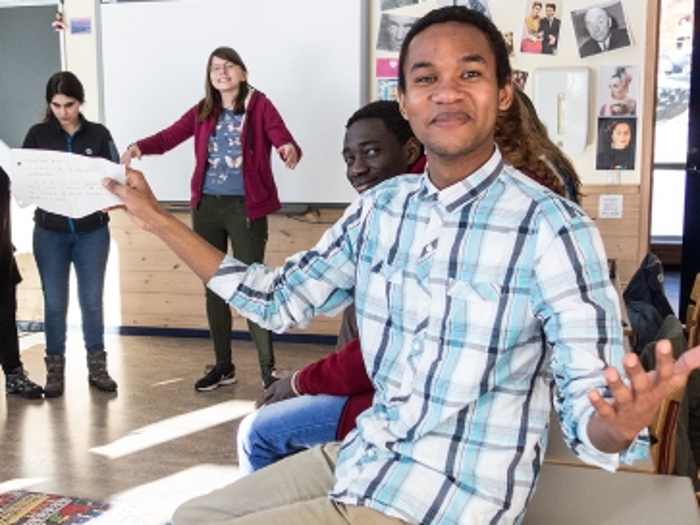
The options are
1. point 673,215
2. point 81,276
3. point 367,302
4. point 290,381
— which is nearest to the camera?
point 367,302

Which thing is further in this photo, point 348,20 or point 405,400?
point 348,20

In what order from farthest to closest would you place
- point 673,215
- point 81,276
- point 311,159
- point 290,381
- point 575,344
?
point 673,215
point 311,159
point 81,276
point 290,381
point 575,344

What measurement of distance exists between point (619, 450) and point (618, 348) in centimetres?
13

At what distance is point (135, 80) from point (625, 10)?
2482 mm

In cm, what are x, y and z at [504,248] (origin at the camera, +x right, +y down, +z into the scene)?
(22, -2, 142)

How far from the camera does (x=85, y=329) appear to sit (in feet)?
14.6

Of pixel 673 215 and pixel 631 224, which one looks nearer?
pixel 631 224

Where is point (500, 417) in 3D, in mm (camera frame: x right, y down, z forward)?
(212, 220, 1427)

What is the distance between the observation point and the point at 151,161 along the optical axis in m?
5.28

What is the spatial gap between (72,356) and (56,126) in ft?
4.62

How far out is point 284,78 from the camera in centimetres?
504

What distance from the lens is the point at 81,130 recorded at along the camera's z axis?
4183mm

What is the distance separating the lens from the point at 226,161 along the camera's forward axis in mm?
4456

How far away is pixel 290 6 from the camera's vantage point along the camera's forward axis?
497 centimetres

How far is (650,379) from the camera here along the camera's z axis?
3.98ft

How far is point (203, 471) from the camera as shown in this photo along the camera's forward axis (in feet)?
11.2

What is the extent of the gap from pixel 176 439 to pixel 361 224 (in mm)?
2369

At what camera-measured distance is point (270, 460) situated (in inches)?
84.7

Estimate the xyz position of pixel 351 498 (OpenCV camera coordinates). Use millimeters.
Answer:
(2, 354, 1488)

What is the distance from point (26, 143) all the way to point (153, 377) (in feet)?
4.17

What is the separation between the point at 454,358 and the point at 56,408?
3.11 meters

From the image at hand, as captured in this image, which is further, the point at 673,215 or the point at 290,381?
the point at 673,215
